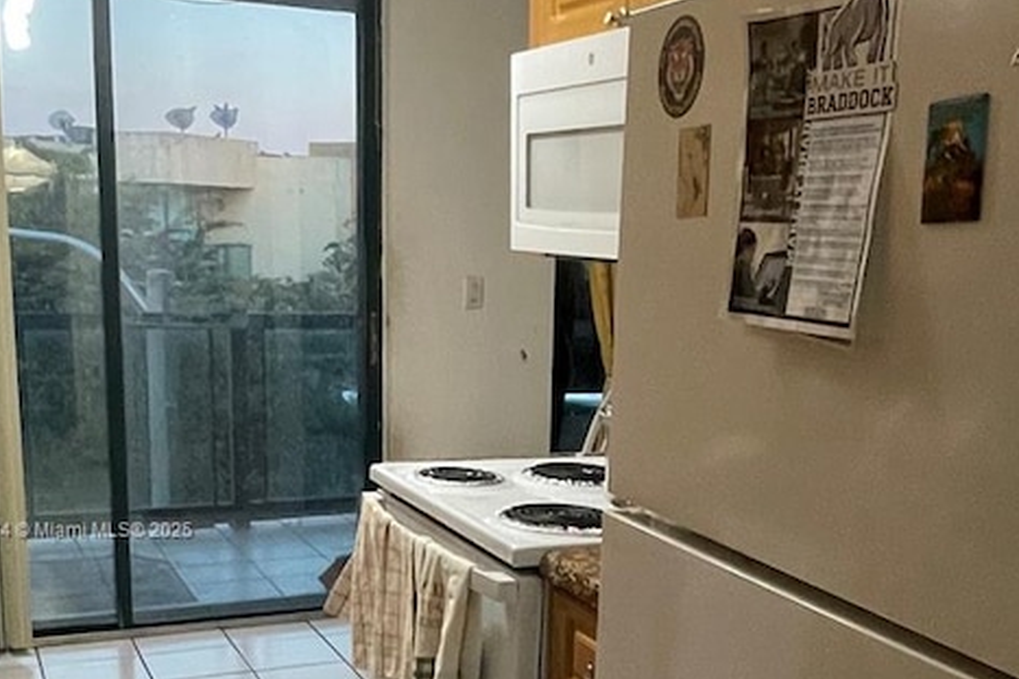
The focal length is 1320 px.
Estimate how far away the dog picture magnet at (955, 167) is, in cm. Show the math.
Edge pixels: (960, 98), (950, 225)
True size ≈ 9.3 cm
Size in the image = √((960 - 950)² + (225 - 98)²) = 127 px
Distance from the camera = focal length × true size / size in the image = 1320 × 9.3 / 127 = 96.7 cm
